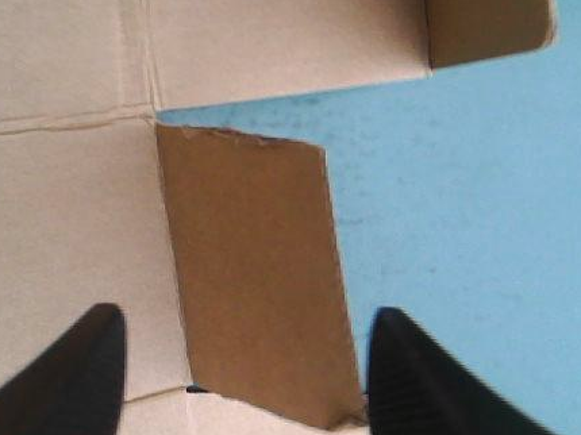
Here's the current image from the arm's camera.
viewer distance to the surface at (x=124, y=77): 23 cm
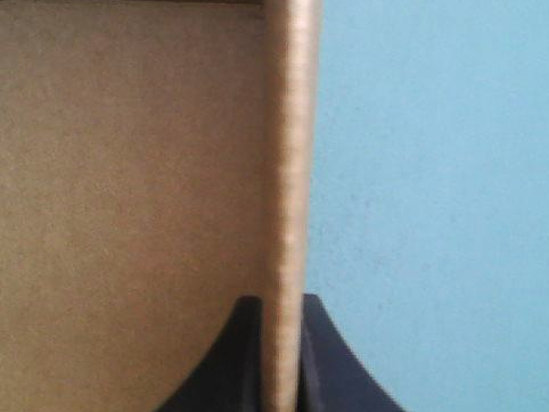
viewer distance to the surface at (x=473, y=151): 41 cm
